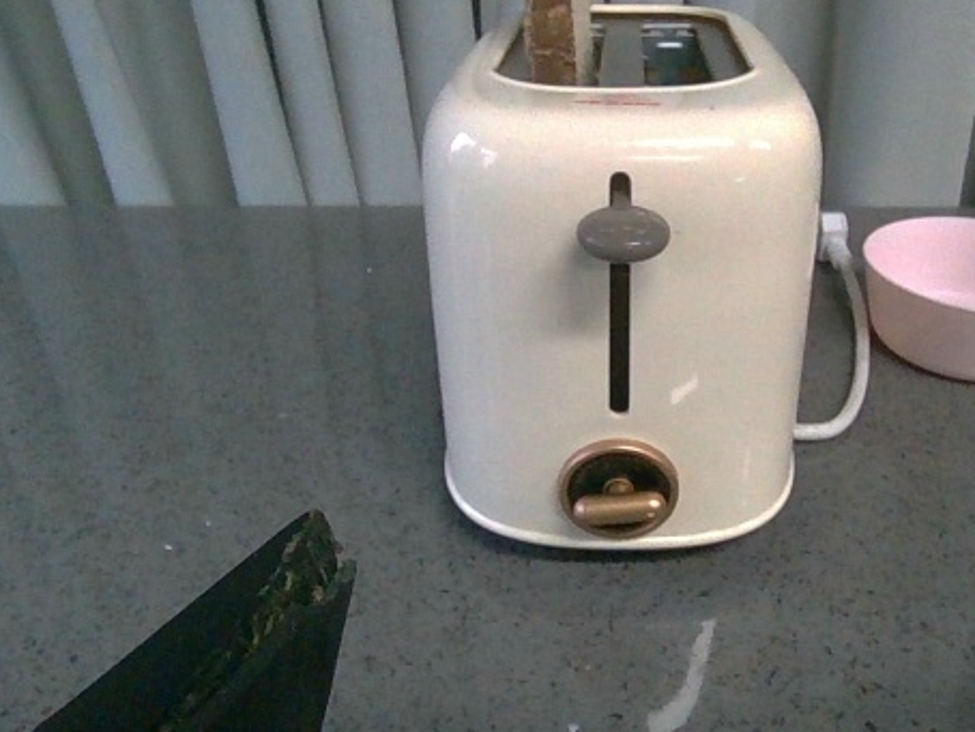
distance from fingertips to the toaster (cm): 12.5
